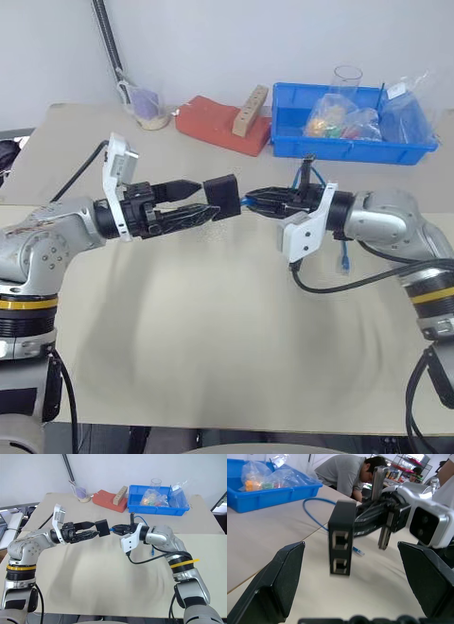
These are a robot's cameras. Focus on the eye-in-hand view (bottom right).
Q: What distance is the spot at pixel 380,494 from the camera at (inches)? Return JSON.
A: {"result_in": 7.2}
Q: Find the distance between the person at 347,471 and the camera. Use inches. Return JSON.
A: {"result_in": 47.1}
Q: Which one's nearer, the spot at pixel 233,498 or the spot at pixel 302,544? Return JSON.
A: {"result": "spot at pixel 302,544"}
Q: If you measured from the camera, would the spot at pixel 380,507 or the spot at pixel 304,483 be closer? Return JSON.
A: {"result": "spot at pixel 380,507"}
Q: Between the spot at pixel 313,474 and the person at 347,471, how far is it (inches)? Return JSON.
A: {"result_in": 28.0}
Q: Which one is less deep in the scene, the spot at pixel 364,551 or the spot at pixel 313,474? Return JSON.
A: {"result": "spot at pixel 364,551"}
